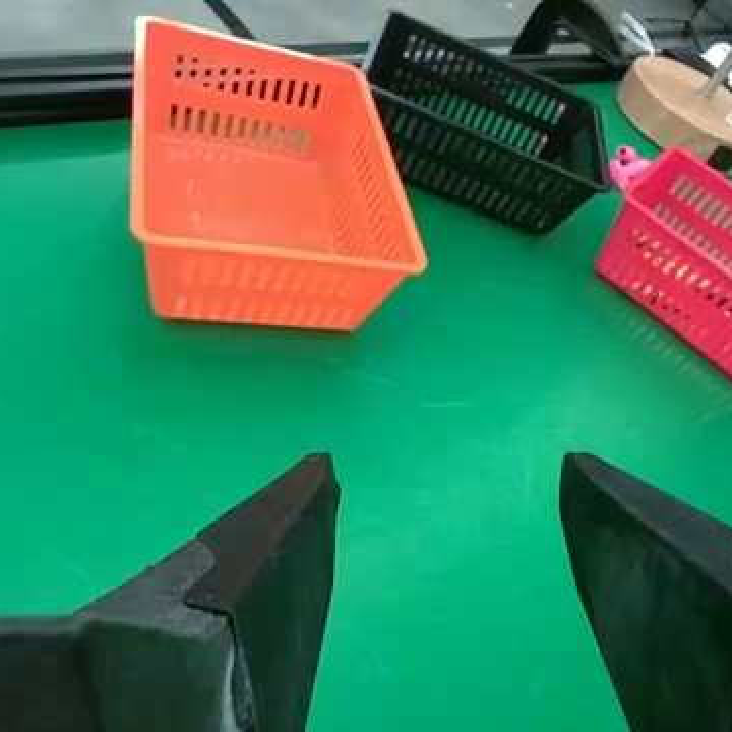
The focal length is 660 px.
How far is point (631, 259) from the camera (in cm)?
39.8
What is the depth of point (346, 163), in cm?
34.8
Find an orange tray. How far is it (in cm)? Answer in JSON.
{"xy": [273, 194], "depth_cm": 35.3}
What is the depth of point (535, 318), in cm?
38.0
